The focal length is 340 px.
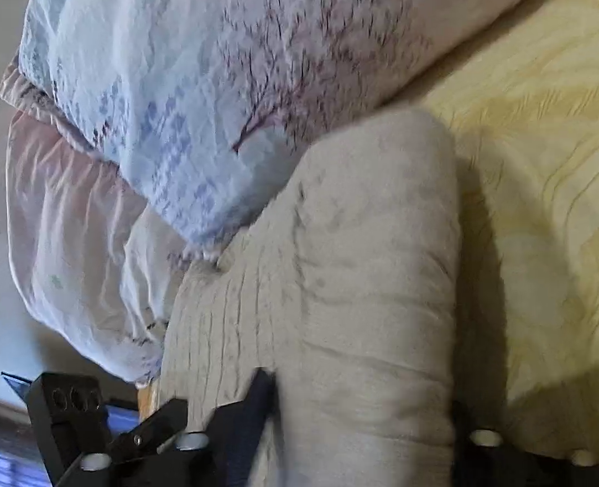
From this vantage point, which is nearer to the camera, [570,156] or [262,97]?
[570,156]

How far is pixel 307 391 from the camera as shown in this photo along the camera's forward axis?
3.77 inches

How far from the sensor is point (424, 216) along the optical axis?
0.095 meters

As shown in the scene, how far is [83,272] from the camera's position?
38.3 centimetres

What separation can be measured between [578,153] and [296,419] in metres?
0.130

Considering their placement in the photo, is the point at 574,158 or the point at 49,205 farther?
the point at 49,205

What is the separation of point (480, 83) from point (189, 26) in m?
0.155

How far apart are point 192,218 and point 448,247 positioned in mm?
226

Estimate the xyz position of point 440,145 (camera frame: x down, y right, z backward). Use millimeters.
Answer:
(-35, 47, -106)

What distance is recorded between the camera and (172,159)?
0.235 metres

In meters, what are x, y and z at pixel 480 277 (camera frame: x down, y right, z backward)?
(0.011, 0.063, -0.107)

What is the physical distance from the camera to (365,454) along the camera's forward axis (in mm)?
71

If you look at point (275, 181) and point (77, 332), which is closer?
point (275, 181)

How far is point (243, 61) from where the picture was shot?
0.544ft

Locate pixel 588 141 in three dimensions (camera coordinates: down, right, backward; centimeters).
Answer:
(-4.0, 9.7, -8.2)

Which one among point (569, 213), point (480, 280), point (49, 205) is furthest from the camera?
point (49, 205)

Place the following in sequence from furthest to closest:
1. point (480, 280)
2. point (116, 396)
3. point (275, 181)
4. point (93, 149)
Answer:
point (116, 396) → point (93, 149) → point (275, 181) → point (480, 280)

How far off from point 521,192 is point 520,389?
0.224 feet

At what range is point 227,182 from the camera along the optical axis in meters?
0.233

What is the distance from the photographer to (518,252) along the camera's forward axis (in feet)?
0.319

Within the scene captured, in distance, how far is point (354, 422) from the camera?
3.08 inches

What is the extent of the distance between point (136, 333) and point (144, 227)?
197 millimetres

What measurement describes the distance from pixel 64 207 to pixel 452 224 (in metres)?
0.402
